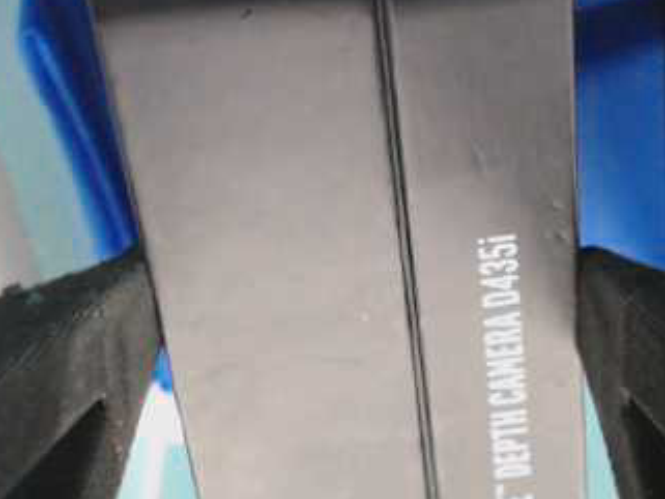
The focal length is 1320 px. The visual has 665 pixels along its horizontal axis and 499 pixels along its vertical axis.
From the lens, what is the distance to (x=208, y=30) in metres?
0.141

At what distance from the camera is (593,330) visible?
15.3cm

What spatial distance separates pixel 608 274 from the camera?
0.480 feet

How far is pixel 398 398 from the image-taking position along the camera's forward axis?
0.533ft

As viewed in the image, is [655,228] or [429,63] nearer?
[429,63]

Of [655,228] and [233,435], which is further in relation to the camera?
[655,228]

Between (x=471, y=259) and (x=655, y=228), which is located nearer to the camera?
(x=471, y=259)

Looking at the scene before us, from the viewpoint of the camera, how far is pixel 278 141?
147mm

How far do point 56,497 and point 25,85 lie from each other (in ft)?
0.313

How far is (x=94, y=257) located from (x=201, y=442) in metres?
0.084

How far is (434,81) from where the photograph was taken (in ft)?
0.473

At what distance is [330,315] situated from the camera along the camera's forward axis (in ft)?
0.516

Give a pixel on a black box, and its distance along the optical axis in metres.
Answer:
(330,259), 0.154 metres

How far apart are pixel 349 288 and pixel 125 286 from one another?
0.086ft

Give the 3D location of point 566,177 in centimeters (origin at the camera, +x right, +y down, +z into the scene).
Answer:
(2.7, -0.8, 14.9)

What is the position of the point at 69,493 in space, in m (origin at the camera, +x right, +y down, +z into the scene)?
(-0.027, 0.026, 0.138)

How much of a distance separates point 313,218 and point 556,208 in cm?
2.8

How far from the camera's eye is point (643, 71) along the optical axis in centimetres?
24.9
